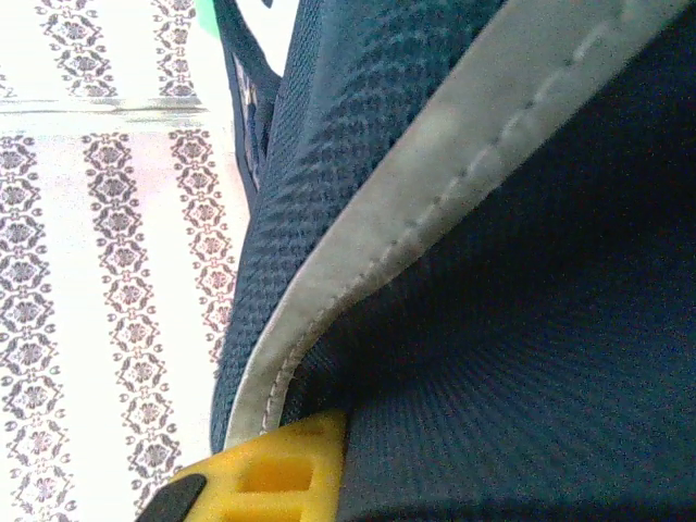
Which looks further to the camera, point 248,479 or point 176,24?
point 176,24

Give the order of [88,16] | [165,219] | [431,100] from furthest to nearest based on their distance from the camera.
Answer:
[165,219] > [88,16] > [431,100]

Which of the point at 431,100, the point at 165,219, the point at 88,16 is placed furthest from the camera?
the point at 165,219

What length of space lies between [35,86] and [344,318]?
768 millimetres

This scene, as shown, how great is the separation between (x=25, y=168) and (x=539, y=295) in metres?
0.796

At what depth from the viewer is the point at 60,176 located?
659 millimetres

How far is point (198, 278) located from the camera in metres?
0.690

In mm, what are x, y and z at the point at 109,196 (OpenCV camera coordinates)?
(-381, -111, 677)

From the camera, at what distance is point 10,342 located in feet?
1.905

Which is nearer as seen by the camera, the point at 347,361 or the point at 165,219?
the point at 347,361

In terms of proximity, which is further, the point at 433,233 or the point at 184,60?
the point at 184,60

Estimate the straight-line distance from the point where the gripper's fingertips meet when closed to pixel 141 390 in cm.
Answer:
62.4

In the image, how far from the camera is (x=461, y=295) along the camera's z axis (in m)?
0.068

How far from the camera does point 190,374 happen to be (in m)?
0.648

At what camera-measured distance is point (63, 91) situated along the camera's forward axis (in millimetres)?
647

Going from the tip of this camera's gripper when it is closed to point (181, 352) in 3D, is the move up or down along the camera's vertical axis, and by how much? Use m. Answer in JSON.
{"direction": "down", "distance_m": 0.098}

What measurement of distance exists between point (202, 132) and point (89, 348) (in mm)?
404

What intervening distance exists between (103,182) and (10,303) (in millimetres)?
222

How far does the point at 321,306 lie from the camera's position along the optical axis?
68 millimetres

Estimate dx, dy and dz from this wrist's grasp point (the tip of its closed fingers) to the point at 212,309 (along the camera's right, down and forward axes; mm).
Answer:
(-218, 35, 592)

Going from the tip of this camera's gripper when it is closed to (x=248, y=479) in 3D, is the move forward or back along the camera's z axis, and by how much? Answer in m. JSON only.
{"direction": "back", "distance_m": 0.027}

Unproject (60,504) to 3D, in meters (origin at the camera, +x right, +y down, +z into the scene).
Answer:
(-0.375, 0.311, 0.552)

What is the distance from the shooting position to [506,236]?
6.1cm

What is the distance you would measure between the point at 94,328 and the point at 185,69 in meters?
0.421

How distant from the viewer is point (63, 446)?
1.868ft

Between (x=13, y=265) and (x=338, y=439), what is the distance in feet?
2.355

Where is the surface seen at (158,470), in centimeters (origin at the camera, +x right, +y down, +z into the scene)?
(-26.9, 28.9, 59.9)
